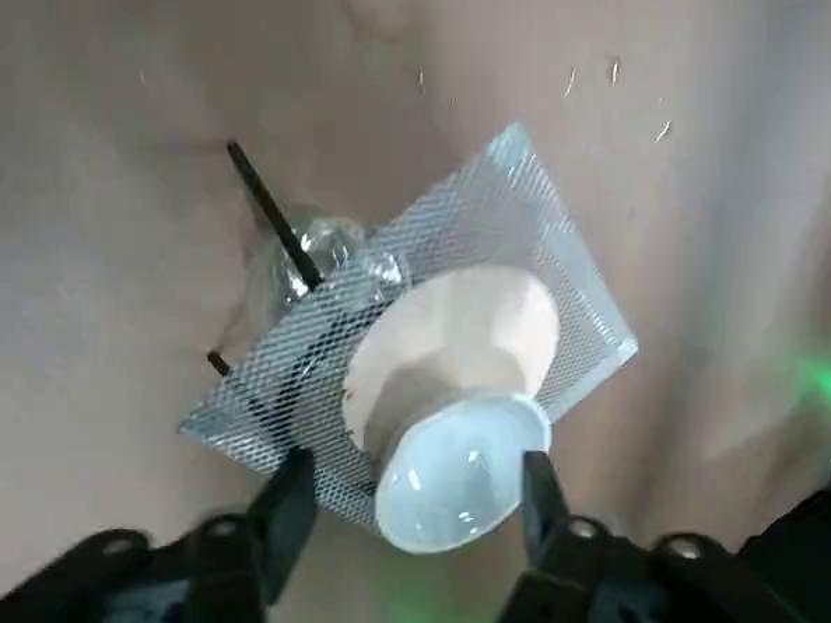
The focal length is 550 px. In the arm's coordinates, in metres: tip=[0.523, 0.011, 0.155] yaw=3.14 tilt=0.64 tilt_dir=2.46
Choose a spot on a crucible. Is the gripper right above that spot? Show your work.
Crucible: pixel (456, 434)
Where the gripper would land: (409, 454)
Error right in the image ≈ 0.015 m
Error up in the image ≈ 0.002 m
Image right, in the arm's axes = (cos(yaw), sin(yaw)) = (cos(3.14), sin(3.14)) = (-1.000, 0.002)
Image up, in the arm's axes = (-sin(yaw), cos(yaw)) = (-0.002, -1.000)
Move = error right * image right + error up * image up = 0.015 * (-1.000, 0.002) + 0.002 * (-0.002, -1.000) = (-0.015, -0.002) m
Target = tip + move = (0.523, 0.011) + (-0.015, -0.002) = (0.508, 0.009) m
Distance to move = sqrt((-0.015)^2 + (-0.002)^2) = 0.015 m
Lined up (within 0.02 m)? 0.015 < 0.02, so yes
